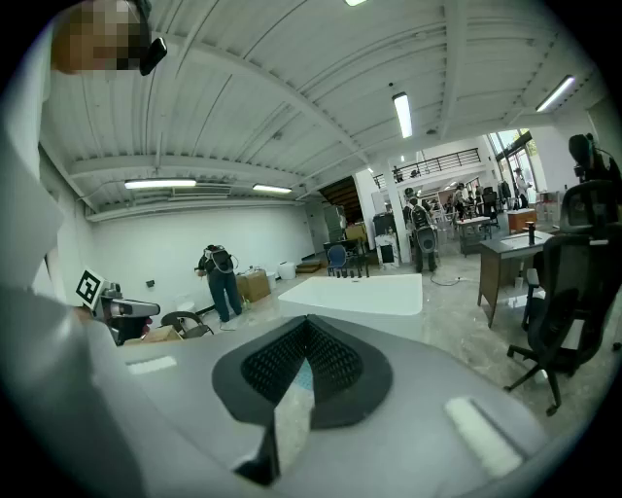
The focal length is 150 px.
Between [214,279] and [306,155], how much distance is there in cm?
312.1

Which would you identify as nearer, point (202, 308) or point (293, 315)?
point (293, 315)

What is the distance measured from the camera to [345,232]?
435.0 centimetres

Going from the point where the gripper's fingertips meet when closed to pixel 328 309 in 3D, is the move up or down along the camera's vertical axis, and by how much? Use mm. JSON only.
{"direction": "down", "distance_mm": 524}

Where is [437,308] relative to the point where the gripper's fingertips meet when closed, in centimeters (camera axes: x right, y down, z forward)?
(169.1, 77.5, 135.4)

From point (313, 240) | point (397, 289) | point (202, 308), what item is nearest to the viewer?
point (397, 289)

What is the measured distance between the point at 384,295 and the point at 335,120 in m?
2.582

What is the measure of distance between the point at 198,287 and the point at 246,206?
2.691 metres

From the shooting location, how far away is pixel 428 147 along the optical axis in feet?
8.404

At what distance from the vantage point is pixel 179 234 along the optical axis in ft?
9.430

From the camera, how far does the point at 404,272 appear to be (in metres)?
2.829

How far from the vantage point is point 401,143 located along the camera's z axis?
2889 mm

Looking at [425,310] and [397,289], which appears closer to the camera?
[397,289]

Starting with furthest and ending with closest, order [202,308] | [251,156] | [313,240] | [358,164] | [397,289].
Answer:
[313,240] > [358,164] > [202,308] > [251,156] > [397,289]

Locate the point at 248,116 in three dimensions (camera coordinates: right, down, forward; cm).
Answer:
(-78.5, -169.1, 148.8)

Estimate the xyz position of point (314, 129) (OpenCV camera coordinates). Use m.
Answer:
(0.105, -1.944, 2.116)

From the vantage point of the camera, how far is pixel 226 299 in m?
3.061

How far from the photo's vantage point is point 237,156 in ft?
7.564

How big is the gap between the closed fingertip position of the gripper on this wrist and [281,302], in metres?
1.752

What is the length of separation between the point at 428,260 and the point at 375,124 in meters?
2.868

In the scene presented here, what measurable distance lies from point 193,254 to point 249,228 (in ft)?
5.869

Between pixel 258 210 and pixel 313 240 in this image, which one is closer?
pixel 258 210

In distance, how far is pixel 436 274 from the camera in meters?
2.294

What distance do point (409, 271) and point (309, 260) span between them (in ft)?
12.010

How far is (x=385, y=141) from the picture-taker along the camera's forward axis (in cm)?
262.9

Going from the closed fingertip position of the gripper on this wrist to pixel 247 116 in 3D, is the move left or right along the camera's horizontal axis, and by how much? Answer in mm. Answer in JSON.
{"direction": "left", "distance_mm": 790}

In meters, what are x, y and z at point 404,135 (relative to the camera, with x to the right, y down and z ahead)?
(1.742, -1.974, 2.011)
